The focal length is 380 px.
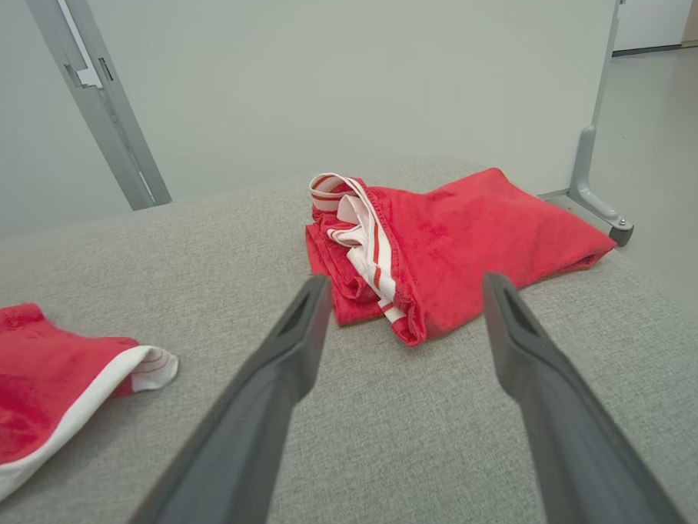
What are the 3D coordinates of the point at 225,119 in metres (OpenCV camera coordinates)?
(-0.226, -0.262, 0.717)

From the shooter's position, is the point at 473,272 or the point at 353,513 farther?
the point at 473,272

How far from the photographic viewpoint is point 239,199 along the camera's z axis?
17.54 inches

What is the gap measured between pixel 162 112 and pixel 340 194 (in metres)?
0.537

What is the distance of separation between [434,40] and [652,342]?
2.243 ft

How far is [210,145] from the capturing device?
2.428 ft

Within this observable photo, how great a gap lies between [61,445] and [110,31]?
65.8cm

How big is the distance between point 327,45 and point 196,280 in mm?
553

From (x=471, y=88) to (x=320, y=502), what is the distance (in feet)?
2.659

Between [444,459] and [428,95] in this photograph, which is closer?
[444,459]

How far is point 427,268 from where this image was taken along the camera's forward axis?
0.252 meters

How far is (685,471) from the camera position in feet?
0.521

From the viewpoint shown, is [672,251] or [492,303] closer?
[492,303]

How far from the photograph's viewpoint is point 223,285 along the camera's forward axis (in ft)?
0.988

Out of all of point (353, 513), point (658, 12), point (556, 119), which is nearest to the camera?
point (353, 513)

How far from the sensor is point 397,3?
659mm

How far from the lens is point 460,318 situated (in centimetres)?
23.3

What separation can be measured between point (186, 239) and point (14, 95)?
1.706ft

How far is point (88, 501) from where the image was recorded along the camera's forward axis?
0.614ft

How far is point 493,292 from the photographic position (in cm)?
9.2

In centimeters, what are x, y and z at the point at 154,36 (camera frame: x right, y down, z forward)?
(-31.2, -36.3, 62.6)

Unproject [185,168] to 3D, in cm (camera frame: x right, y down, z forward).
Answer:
(-31.1, -18.0, 75.5)

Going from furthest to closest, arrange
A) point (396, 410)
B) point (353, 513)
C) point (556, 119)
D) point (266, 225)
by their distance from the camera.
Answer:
1. point (556, 119)
2. point (266, 225)
3. point (396, 410)
4. point (353, 513)
